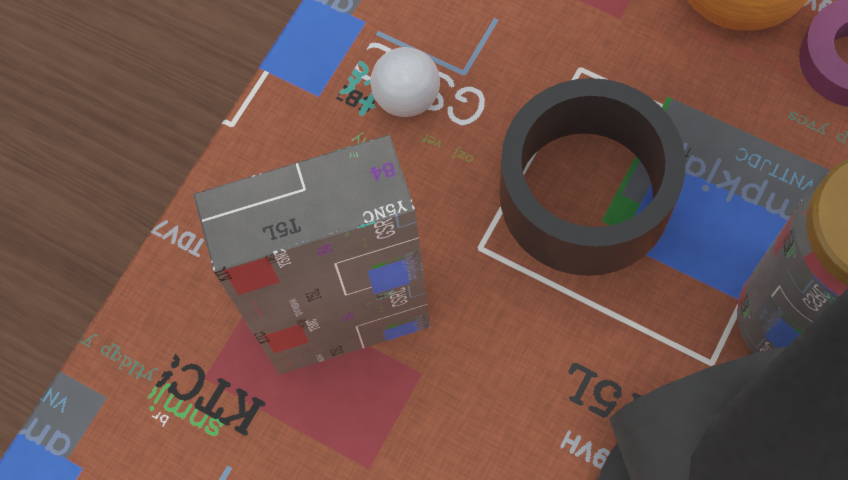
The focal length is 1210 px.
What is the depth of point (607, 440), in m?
0.637
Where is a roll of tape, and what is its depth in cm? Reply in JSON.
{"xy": [608, 120], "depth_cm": 67.7}
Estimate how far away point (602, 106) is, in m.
0.664
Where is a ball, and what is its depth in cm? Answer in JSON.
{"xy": [405, 82], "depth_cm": 67.3}
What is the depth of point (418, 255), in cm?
55.0
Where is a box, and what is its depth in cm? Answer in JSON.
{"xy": [320, 253], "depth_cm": 51.0}
